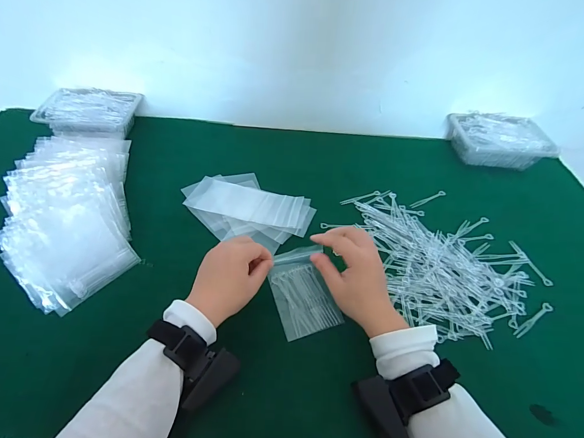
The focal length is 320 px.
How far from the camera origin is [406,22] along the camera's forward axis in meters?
0.73

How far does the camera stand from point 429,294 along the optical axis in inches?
18.08

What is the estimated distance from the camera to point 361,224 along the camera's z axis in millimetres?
547

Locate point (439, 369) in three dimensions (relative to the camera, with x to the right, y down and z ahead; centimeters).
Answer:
(15.2, 15.7, 33.4)

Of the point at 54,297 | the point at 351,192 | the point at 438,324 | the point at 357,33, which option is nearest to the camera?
the point at 54,297

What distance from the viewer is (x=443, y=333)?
424 mm

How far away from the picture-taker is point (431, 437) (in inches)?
12.12

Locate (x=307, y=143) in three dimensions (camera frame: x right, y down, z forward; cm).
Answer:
(3.2, -16.5, 72.3)

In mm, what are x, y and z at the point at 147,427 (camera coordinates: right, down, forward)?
(-134, 194, 272)

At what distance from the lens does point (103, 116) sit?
0.59 metres

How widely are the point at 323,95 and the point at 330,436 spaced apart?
26.77 inches

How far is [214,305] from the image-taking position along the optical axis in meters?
0.34

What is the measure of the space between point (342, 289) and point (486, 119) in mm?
534

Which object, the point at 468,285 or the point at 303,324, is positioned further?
the point at 468,285

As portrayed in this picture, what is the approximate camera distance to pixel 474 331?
42.8cm

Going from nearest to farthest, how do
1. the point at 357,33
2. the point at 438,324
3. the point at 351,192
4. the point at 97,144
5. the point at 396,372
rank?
the point at 396,372, the point at 438,324, the point at 97,144, the point at 351,192, the point at 357,33

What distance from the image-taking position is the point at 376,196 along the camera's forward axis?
1.956 ft

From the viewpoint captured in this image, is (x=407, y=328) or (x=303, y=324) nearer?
(x=407, y=328)

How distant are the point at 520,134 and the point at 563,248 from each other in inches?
8.95

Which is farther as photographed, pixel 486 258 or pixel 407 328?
pixel 486 258

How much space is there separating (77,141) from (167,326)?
1.262ft

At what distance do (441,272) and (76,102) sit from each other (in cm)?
71.5

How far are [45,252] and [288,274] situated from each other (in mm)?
317
